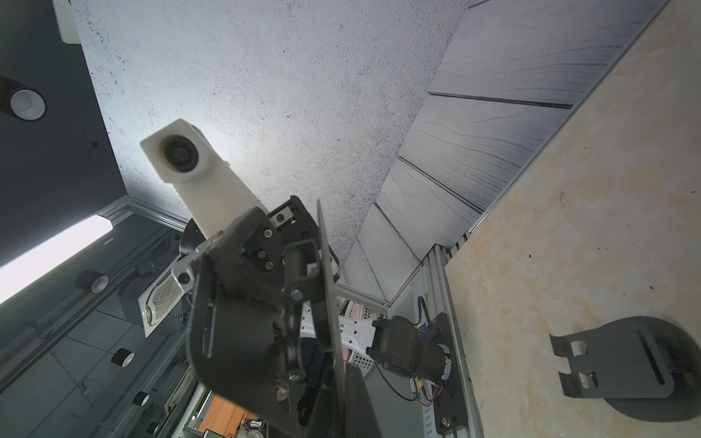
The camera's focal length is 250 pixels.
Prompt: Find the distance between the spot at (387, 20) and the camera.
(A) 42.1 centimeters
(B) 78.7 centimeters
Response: (A)

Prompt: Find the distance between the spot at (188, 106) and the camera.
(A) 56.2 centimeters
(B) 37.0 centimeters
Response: (A)

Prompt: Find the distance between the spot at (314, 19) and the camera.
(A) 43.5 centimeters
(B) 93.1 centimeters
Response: (A)

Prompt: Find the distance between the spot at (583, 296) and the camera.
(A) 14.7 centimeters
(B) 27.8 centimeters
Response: (B)

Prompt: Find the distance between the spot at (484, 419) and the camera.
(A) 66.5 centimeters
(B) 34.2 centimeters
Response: (B)

